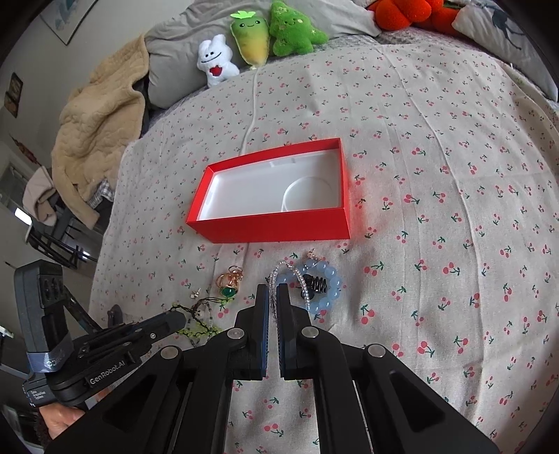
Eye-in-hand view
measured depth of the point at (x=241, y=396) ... 16.6 centimeters
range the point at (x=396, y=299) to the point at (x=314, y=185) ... 13.8 centimeters
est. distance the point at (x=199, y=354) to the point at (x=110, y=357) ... 9.3 centimeters
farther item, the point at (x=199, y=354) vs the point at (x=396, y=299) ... The point at (x=396, y=299)
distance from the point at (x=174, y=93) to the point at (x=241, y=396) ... 95.0 centimeters
